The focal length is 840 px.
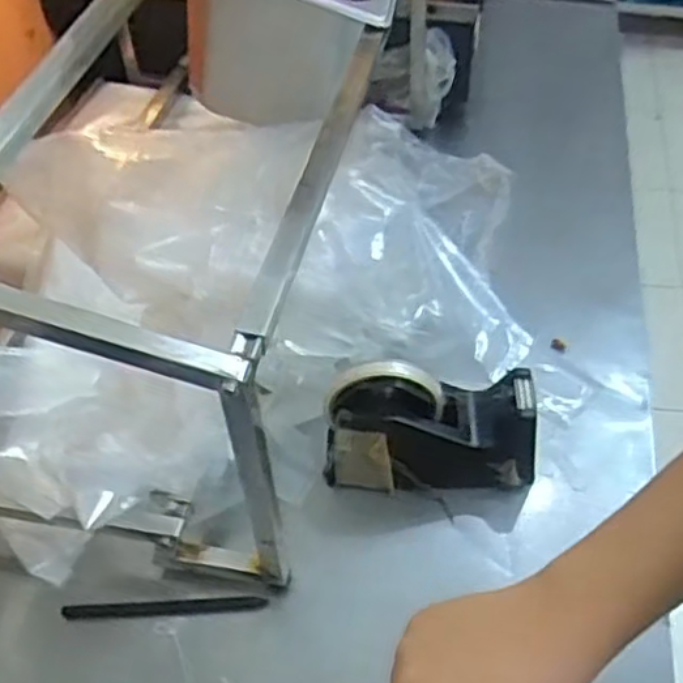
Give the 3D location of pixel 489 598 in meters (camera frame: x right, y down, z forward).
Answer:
(0.064, 0.112, 0.352)

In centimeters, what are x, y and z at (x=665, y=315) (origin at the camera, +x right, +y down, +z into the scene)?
(77.5, -6.5, 195.5)

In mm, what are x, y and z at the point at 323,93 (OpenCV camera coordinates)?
(-13, -201, 715)

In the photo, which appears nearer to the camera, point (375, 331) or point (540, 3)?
point (375, 331)

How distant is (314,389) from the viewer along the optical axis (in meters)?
0.676

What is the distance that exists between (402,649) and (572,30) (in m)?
1.077

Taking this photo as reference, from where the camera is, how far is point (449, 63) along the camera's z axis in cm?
92.8

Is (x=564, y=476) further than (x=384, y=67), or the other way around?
(x=384, y=67)

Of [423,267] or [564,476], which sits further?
[423,267]

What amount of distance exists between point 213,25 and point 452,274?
27.1 centimetres

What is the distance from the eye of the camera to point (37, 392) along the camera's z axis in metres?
0.644

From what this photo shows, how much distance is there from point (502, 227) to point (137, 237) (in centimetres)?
38.1

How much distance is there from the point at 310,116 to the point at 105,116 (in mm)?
322

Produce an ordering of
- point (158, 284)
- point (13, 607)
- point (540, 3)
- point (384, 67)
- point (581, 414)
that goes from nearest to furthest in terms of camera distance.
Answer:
point (158, 284), point (581, 414), point (13, 607), point (384, 67), point (540, 3)

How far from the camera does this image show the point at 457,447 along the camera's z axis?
24.58 inches

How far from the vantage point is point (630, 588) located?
36.2 centimetres

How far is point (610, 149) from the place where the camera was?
1019mm

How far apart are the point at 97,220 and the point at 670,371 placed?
153.8 cm

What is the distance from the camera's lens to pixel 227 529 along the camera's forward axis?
0.636 m

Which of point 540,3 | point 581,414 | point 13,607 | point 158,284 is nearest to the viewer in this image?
point 158,284

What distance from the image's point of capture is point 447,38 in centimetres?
95.0

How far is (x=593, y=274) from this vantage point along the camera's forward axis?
32.62 inches

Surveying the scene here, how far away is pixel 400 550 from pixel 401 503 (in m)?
0.048
